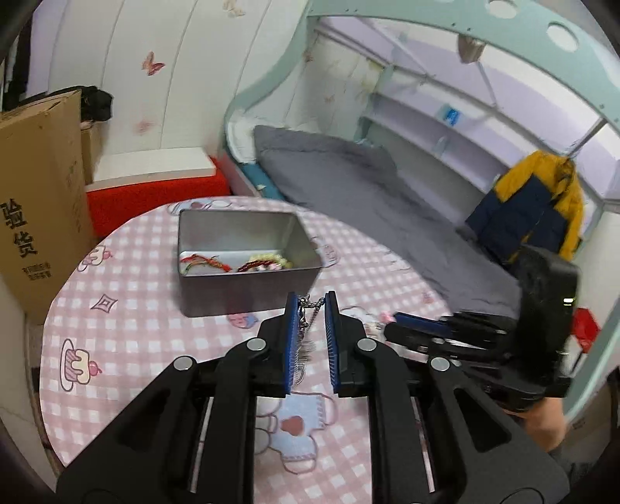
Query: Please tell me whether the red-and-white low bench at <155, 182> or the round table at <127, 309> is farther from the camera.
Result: red-and-white low bench
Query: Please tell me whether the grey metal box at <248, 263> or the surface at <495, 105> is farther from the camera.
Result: surface at <495, 105>
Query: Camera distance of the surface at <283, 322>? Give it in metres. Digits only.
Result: 0.094
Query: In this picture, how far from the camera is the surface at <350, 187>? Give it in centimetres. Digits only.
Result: 112.7
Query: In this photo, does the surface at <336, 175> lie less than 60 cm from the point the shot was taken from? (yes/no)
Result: no
